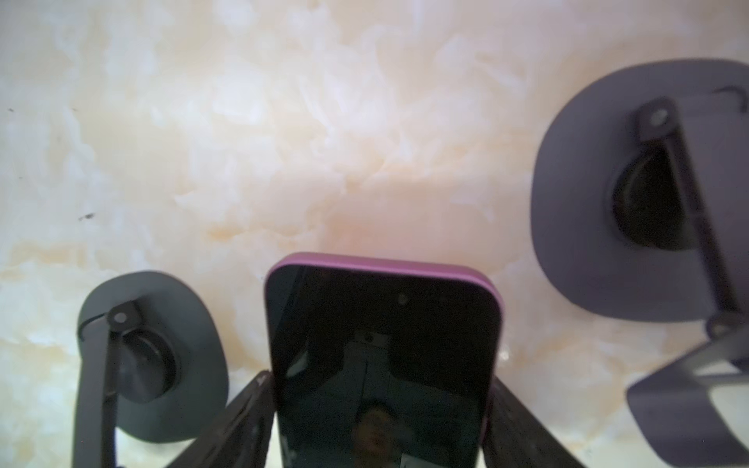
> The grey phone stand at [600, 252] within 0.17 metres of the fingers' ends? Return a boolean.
true
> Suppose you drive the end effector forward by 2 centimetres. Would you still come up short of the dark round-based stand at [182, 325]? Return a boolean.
true
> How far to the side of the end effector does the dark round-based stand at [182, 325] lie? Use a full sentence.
Lining my fingers up with the dark round-based stand at [182, 325] takes a sideways move of 0.088 metres left.
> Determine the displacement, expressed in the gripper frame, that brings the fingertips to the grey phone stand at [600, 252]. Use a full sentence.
In the tool frame, the offset from the fingertips to the grey phone stand at [600, 252] is 0.082 metres right, 0.040 metres up and 0.018 metres forward.
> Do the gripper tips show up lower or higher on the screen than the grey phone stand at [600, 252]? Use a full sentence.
In the photo, the gripper tips appear lower than the grey phone stand at [600, 252].
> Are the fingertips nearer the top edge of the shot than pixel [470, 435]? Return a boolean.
True.
